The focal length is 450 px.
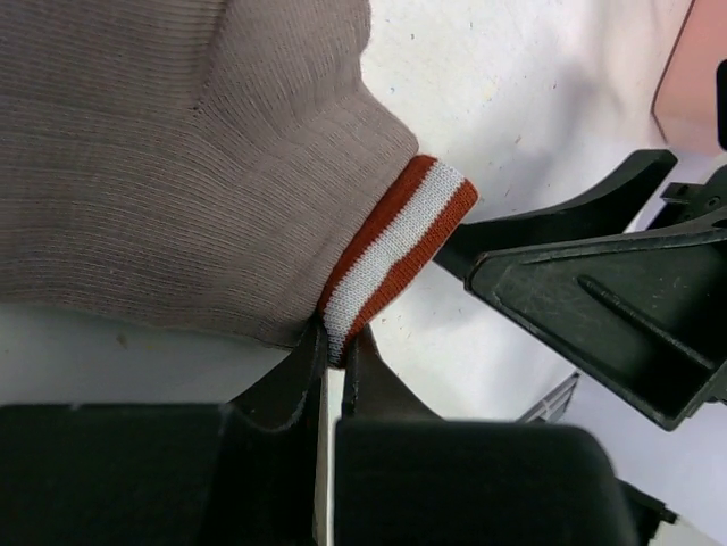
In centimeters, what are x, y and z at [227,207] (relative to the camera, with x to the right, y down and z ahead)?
(-3.1, -1.6, 10.2)

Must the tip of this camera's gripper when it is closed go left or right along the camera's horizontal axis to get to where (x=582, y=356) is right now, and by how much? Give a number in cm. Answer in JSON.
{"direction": "right", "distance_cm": 7.7}

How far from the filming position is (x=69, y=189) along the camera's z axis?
3.12 inches

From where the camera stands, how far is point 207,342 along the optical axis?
0.402ft

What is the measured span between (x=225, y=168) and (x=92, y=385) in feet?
0.19

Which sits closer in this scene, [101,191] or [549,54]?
[101,191]

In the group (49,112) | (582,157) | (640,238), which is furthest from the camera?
(582,157)

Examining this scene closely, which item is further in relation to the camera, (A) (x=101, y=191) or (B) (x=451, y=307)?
(B) (x=451, y=307)

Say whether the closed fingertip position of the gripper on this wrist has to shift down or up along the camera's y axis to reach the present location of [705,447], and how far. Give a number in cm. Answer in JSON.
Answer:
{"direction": "down", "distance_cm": 22.3}

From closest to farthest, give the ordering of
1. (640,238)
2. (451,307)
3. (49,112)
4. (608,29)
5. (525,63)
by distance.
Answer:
(49,112) → (640,238) → (525,63) → (451,307) → (608,29)

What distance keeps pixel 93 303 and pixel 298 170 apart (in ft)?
0.18

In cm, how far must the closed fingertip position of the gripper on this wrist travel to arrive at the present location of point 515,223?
9.2

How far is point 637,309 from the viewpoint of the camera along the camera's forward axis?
142 mm

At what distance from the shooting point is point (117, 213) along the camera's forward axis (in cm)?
8.6

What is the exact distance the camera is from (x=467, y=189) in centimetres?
13.6

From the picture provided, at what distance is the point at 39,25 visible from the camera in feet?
0.23

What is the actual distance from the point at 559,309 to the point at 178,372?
0.12m

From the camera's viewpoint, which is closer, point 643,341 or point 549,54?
point 643,341

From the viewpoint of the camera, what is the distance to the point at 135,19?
0.247ft

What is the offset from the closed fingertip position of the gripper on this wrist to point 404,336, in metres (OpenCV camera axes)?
(0.026, 0.011, 0.060)

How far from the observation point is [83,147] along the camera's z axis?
78 millimetres

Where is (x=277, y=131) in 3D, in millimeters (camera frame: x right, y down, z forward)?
(-20, -34, 105)

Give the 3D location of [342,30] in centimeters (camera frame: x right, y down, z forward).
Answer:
(-0.5, -5.9, 10.7)

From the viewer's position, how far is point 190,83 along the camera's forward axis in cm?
8.6

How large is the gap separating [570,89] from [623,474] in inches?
26.05

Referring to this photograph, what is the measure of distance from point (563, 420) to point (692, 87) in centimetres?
53.3

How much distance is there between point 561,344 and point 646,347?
0.101 ft
